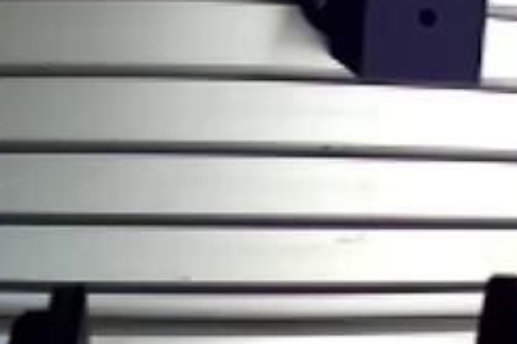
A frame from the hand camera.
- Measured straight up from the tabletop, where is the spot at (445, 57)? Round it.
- 7 cm
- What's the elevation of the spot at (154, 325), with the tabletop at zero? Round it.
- 0 cm
